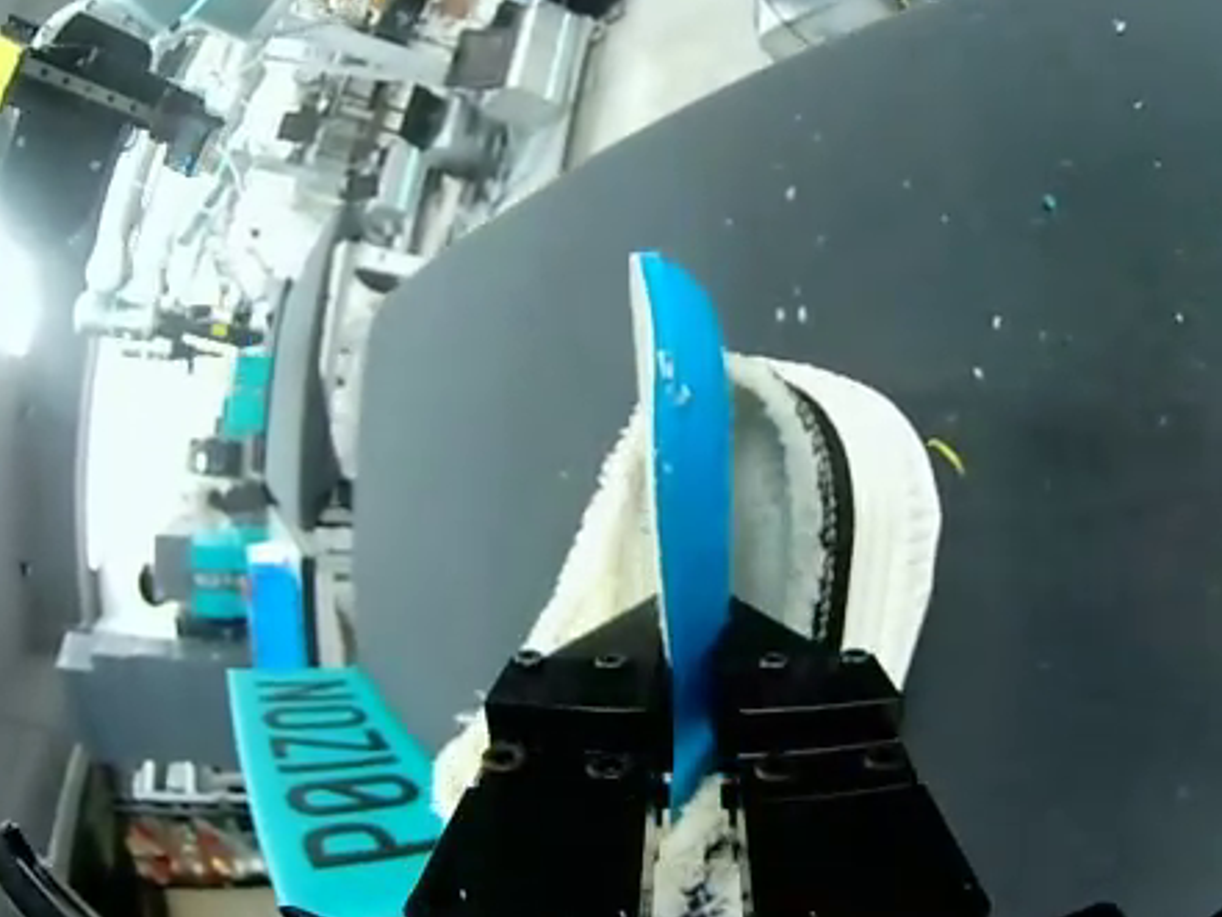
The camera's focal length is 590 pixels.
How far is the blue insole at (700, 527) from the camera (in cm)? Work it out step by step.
True size ≈ 1.2 cm
Endpoints: (658, 531), (733, 525)
Size in the image = √((733 - 658)² + (531 - 525)²) = 75 px
Distance = focal length · true size / size in the image = 590 · 1.2 / 75 = 9.4 cm
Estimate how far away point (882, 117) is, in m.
0.168
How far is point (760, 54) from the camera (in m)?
1.232
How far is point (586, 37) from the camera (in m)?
1.755
